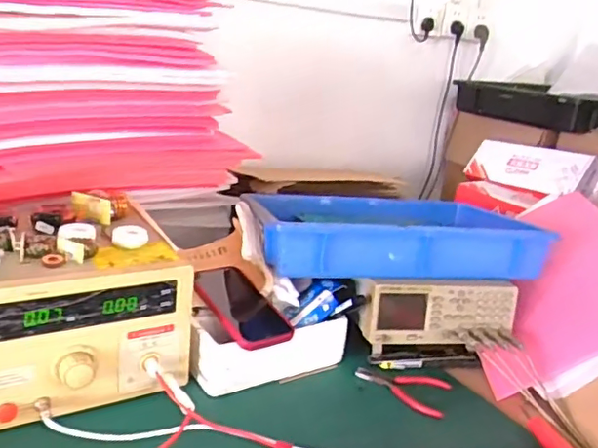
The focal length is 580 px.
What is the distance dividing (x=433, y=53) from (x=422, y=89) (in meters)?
0.100

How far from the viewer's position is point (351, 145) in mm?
1662

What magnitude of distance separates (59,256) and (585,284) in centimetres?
85.2

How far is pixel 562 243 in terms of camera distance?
102.8 centimetres

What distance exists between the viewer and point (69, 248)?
2.092 ft

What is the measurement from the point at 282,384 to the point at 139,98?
46.1 centimetres

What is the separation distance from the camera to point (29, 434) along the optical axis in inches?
24.05

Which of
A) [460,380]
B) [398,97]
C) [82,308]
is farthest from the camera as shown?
[398,97]

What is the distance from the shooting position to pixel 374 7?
1399mm

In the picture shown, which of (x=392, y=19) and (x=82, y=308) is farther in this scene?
(x=392, y=19)

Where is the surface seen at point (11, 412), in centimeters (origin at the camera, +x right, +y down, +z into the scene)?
(-30.1, 19.7, 60.2)

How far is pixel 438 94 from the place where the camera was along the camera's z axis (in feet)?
4.911

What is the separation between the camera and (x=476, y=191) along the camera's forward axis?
3.838ft

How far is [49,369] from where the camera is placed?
2.016 ft

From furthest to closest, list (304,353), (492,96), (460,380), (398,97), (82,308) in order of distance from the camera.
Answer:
1. (398,97)
2. (492,96)
3. (460,380)
4. (304,353)
5. (82,308)

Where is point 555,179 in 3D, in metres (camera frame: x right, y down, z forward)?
(0.508, -0.088, 1.141)

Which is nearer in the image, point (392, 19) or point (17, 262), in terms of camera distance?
point (17, 262)

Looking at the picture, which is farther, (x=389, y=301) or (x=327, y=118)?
(x=327, y=118)

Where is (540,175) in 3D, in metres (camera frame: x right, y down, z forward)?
(0.492, -0.098, 1.171)

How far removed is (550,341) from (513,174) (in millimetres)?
353

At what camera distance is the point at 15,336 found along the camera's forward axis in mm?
578

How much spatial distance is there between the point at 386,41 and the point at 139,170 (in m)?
0.797

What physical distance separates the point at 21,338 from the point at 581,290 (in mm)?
896
